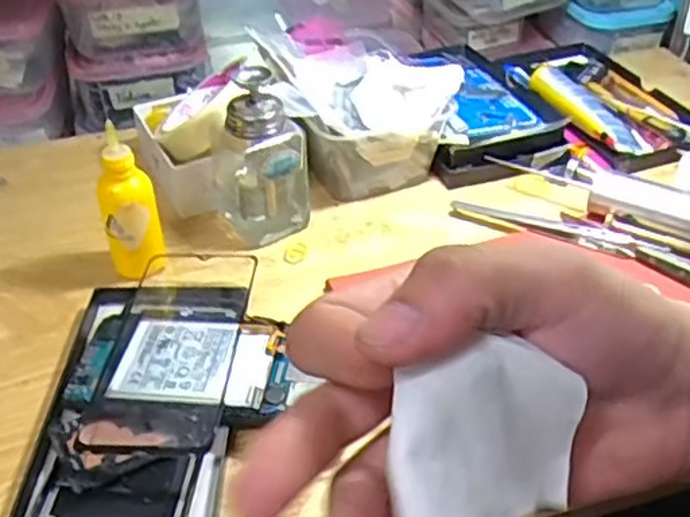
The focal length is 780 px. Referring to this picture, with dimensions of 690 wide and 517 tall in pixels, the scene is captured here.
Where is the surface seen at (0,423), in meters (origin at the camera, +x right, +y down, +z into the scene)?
(-0.191, 0.092, 0.435)

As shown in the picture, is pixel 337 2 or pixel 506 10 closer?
pixel 506 10

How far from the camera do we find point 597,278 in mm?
210

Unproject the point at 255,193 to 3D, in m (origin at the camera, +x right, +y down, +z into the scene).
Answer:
(-0.064, -0.047, 0.555)

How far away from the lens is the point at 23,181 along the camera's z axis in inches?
25.07

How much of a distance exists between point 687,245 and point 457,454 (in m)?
0.388

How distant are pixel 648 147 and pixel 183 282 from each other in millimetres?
386

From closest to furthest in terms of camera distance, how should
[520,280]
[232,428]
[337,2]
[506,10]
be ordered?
[520,280] → [232,428] → [506,10] → [337,2]

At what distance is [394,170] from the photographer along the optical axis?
1.945 feet

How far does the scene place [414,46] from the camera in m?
0.982

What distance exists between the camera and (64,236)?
1.881 ft

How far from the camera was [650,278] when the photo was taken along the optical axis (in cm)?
52.2

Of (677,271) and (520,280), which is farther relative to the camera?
(677,271)

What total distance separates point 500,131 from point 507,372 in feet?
1.503

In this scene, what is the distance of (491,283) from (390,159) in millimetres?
394

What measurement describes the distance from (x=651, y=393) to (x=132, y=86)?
2.066ft

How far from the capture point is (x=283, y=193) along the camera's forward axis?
566 millimetres

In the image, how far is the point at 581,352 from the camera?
0.694ft

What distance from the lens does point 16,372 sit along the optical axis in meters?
0.465

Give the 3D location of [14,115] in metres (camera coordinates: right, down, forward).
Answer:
(-0.310, -0.135, 0.733)

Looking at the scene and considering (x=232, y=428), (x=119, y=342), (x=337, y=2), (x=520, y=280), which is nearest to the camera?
(x=520, y=280)

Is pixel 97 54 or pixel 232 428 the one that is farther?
pixel 97 54

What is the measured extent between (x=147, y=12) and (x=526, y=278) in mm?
604
